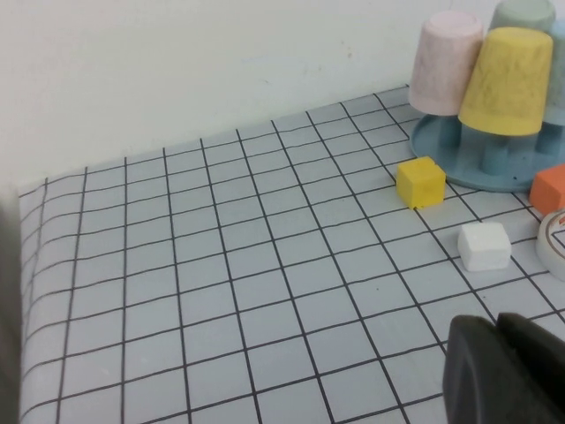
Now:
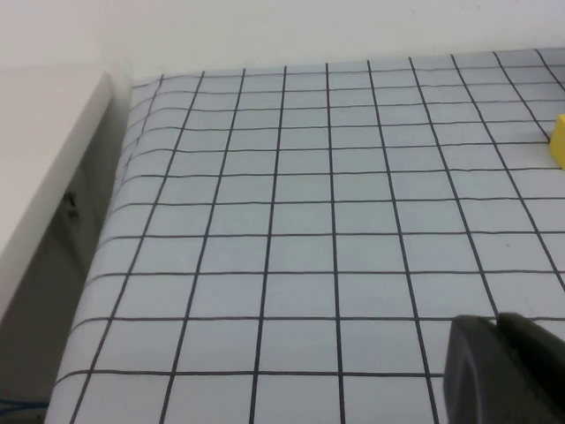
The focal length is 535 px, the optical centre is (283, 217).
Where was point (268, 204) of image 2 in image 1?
[175, 296]
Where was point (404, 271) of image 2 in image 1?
[301, 334]
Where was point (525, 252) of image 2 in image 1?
[391, 292]
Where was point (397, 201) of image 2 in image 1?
[285, 268]
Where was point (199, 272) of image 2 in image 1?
[125, 380]
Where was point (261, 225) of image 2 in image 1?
[172, 319]
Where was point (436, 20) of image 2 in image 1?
[287, 86]
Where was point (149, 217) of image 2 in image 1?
[66, 336]
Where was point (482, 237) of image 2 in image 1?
[357, 286]
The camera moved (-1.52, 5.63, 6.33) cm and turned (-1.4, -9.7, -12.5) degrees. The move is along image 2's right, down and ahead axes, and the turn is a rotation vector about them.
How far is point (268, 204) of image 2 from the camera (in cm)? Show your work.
In image 1: (175, 296)
Lens distortion: small
Corrected for the turn = (175, 296) rotated by (1.4, 9.7, 12.5) degrees = (254, 266)
Shift in y = 266 - 204 = 62 px
Pixels from centre = 266 - 217 = 49 px
Depth = (focal length × move down - pixels from centre × move ahead) / shift = (535 × 5.63 - 49 × 6.33) / 62 = (3012.05 - 310.17) / 62 = 2701.88 / 62 = 43.6 cm
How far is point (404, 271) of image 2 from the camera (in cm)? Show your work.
In image 1: (301, 334)
Lens distortion: small
Corrected for the turn = (301, 334) rotated by (1.4, 9.7, 12.5) degrees = (367, 333)
Shift in y = 333 - 271 = 62 px
Pixels from centre = 333 - 217 = 116 px
Depth = (focal length × move down - pixels from centre × move ahead) / shift = (535 × 5.63 - 116 × 6.33) / 62 = (3012.05 - 734.28) / 62 = 2277.77 / 62 = 36.7 cm
